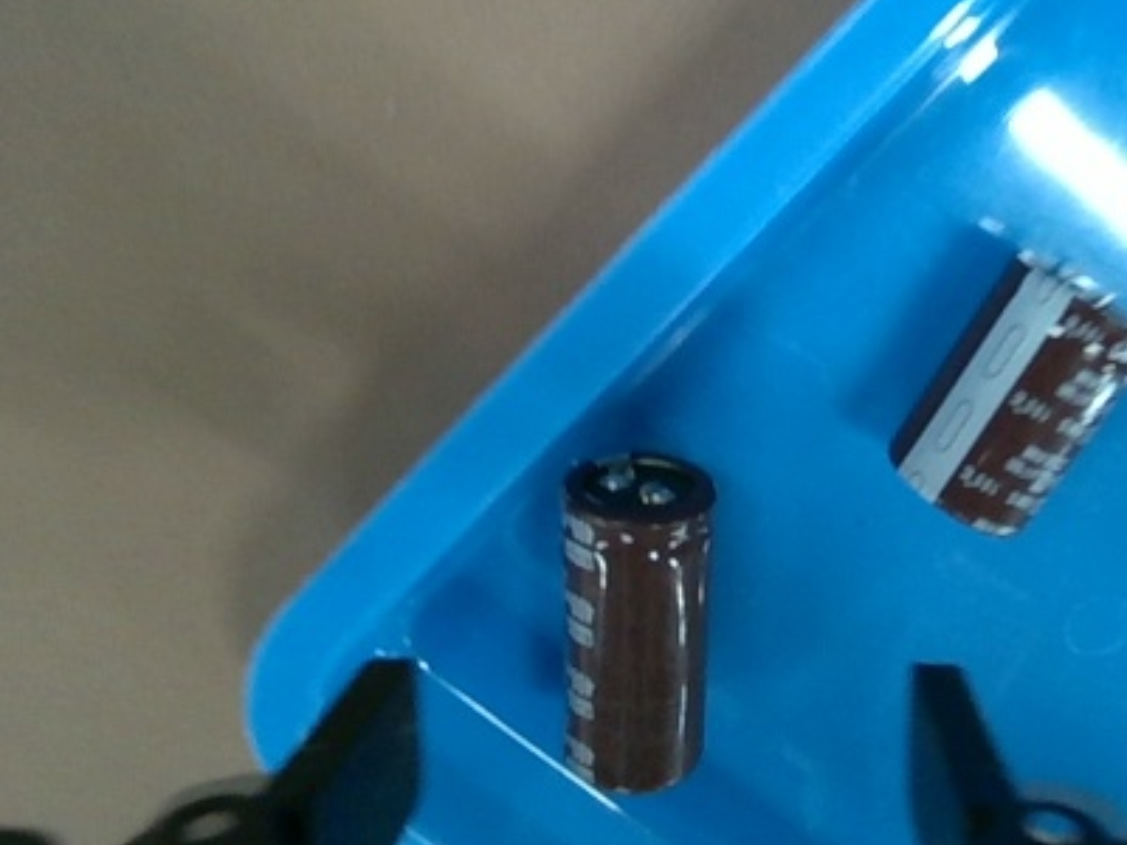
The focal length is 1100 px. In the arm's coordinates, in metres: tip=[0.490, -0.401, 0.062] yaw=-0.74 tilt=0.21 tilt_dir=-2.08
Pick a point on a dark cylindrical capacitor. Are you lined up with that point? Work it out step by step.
Dark cylindrical capacitor: at (638, 508)
Going straight down, the gripper lands at: (663, 601)
Offset right in the image: about -0.004 m
Offset up in the image: about 0.018 m
Image right, in the arm's axes = (cos(yaw), sin(yaw)) = (cos(-0.74), sin(-0.74)) = (0.738, -0.674)
Image up, in the arm's axes = (-sin(yaw), cos(yaw)) = (0.674, 0.738)
Move = offset right * image right + offset up * image up = -0.004 * (0.738, -0.674) + 0.018 * (0.674, 0.738) = (0.009, 0.016) m
Target = tip + move = (0.490, -0.401) + (0.009, 0.016) = (0.499, -0.385) m
Length of the move = sqrt(0.009^2 + 0.016^2) = 0.018 m
Lined up (within 0.02 m)? 0.018 < 0.02, so yes
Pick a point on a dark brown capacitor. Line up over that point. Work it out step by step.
Dark brown capacitor: at (1043, 361)
Going straight down, the gripper lands at: (663, 601)
Offset right in the image: about 0.068 m
Offset up in the image: about 0.046 m
Image right, in the arm's axes = (cos(yaw), sin(yaw)) = (cos(-0.74), sin(-0.74)) = (0.738, -0.674)
Image up, in the arm's axes = (-sin(yaw), cos(yaw)) = (0.674, 0.738)
Move = offset right * image right + offset up * image up = 0.068 * (0.738, -0.674) + 0.046 * (0.674, 0.738) = (0.081, -0.012) m
Target = tip + move = (0.490, -0.401) + (0.081, -0.012) = (0.571, -0.413) m
Length of the move = sqrt(0.081^2 + (-0.012)^2) = 0.082 m
Already lined up (within 0.02 m)? 0.082 >= 0.02, so no
